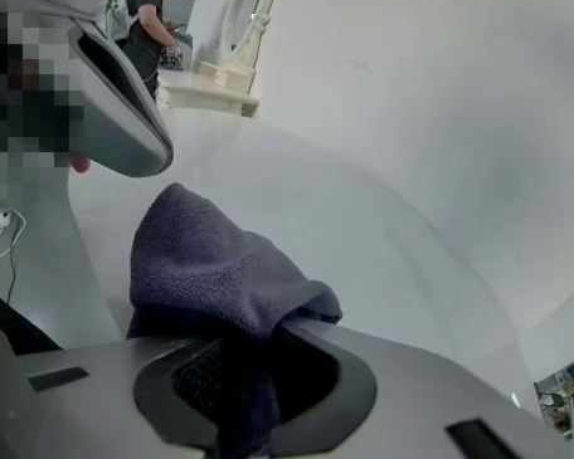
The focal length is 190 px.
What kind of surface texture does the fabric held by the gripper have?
Fuzzy, like terry towelling
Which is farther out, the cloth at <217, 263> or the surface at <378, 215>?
The surface at <378, 215>
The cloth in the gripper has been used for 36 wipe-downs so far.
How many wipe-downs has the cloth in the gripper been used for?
It has been used for 36 wipe-downs.
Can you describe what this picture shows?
A gripper holds a dark bluish-grey cloth near a large, smooth white surface, with a person in dark clothes and a pale dressing table in the background.
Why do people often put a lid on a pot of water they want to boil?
The lid traps heat, so the water boils sooner.
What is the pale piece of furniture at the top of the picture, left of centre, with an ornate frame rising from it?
A dressing table with a mirror
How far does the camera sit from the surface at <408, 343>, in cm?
15.9 centimeters
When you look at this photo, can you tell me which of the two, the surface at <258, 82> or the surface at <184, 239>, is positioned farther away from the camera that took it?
The surface at <258, 82>
